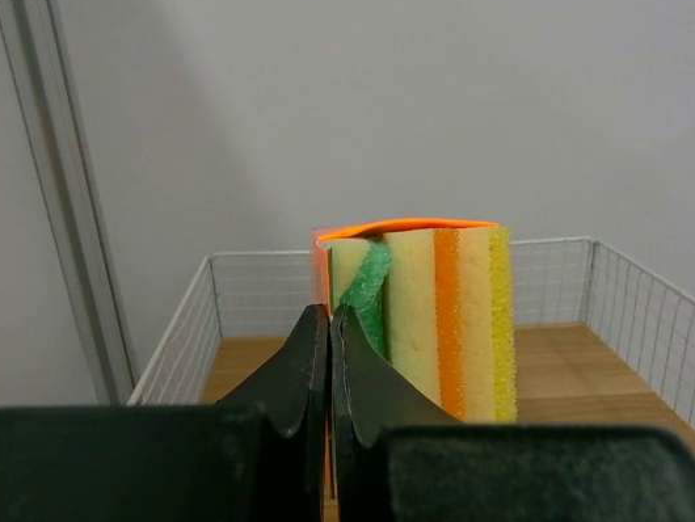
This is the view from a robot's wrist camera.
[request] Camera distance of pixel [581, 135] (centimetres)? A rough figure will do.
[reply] 42 centimetres.
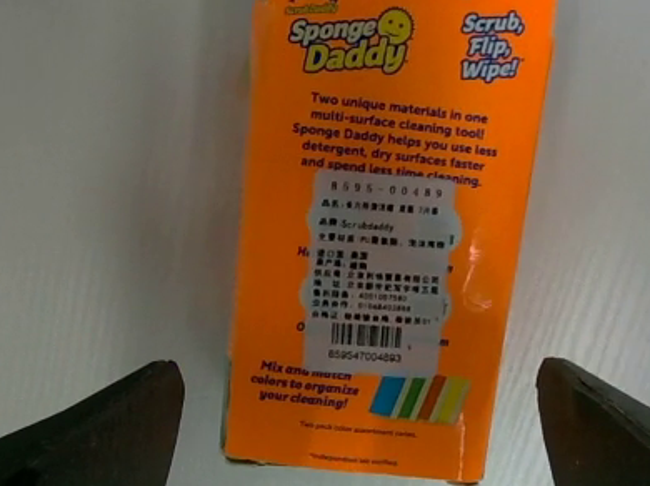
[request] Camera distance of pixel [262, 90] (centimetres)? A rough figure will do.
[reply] 15 centimetres.
